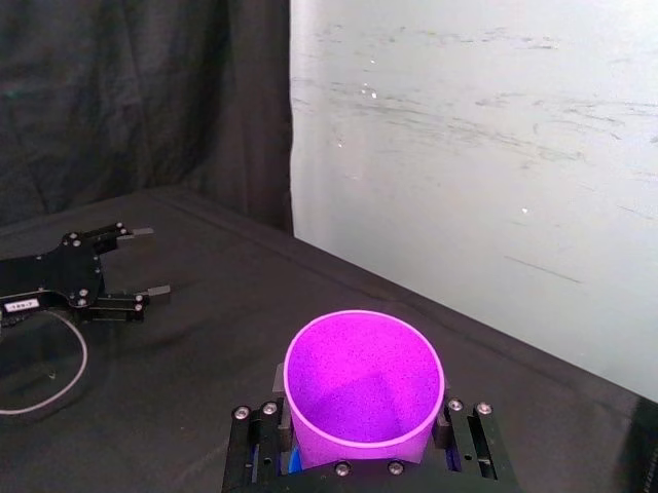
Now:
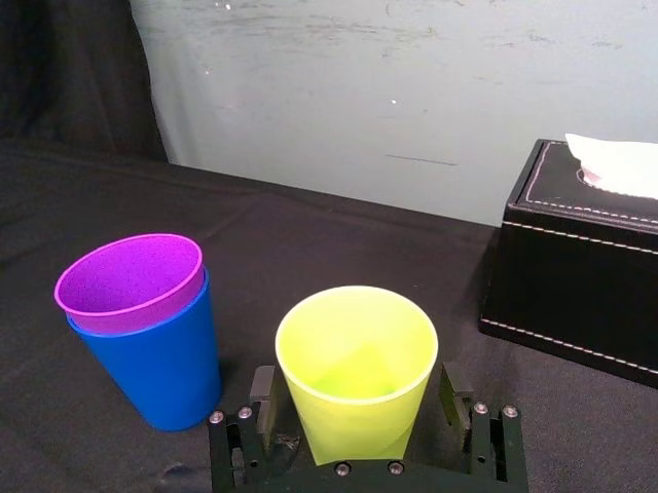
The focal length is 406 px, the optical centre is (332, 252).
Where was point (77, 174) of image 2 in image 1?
[225, 240]
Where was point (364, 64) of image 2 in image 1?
[500, 170]
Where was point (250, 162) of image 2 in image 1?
[364, 231]
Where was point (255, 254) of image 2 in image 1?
hidden
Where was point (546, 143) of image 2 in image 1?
out of view
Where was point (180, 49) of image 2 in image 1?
[319, 122]
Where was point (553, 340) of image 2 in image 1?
out of view
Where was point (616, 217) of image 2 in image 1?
out of view
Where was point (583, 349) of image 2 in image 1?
out of view
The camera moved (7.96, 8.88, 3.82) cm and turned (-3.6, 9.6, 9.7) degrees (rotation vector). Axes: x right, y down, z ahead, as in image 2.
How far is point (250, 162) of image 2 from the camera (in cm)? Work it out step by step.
In image 1: (364, 231)
Lens distortion: small
With the camera's turn undone = (364, 231) rotated by (3.6, -9.6, -9.7) degrees = (290, 206)
Shift in y = 206 - 162 = 44 px
Pixels from centre = 206 - 252 = -46 px
Depth = (focal length * move down - pixels from centre * move ahead) / shift = (406 * 8.88 - (-46) * 3.82) / 44 = (3605.28 - (-175.72)) / 44 = 3781 / 44 = 85.9 cm
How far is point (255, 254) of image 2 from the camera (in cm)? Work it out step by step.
In image 1: hidden, so can't triangulate
Depth ≈ 36.5 cm
